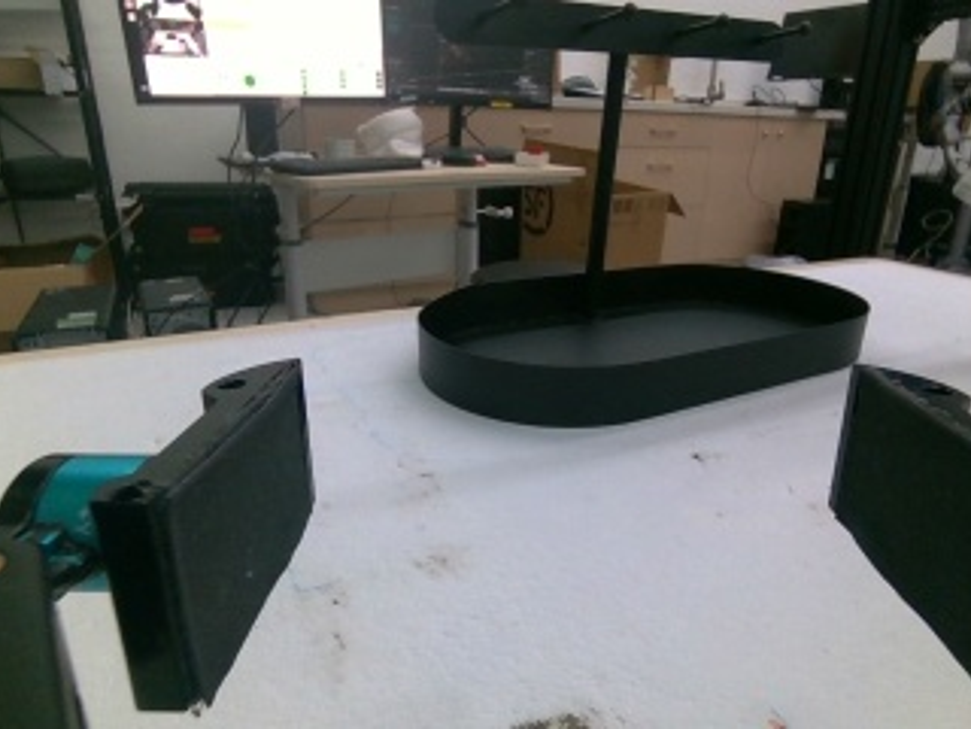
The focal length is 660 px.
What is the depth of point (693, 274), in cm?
50.5
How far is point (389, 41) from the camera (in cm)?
172.5
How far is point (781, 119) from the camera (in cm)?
283.6
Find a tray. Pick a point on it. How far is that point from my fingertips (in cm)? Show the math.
Where the fingertips would meet: pixel (563, 408), depth ≈ 11.4 cm
Tray: pixel (584, 350), depth ≈ 42.1 cm
Forward = object depth - fingertip depth = 42.1 - 11.4 = 30.7 cm
Right of the fingertips ≈ 3.9 cm
Down from the fingertips ≈ -1.7 cm
Straight-line distance = √(forward² + right² + down²) = √(30.7² + 3.9² + (-1.7)²) = 31.0 cm
